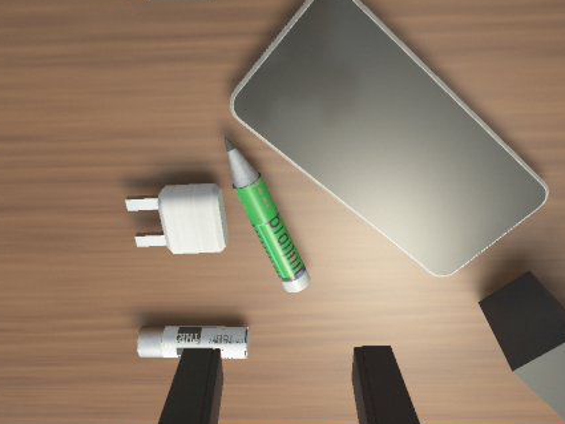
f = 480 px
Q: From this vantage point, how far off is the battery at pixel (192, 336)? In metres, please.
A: 0.282 m
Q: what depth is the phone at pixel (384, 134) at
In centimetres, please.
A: 22.2 cm
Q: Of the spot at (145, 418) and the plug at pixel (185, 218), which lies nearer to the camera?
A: the plug at pixel (185, 218)
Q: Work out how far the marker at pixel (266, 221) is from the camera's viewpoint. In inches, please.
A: 9.4 in
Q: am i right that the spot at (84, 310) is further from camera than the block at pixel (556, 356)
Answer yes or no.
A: yes
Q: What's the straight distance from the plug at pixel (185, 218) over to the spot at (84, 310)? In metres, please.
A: 0.108 m
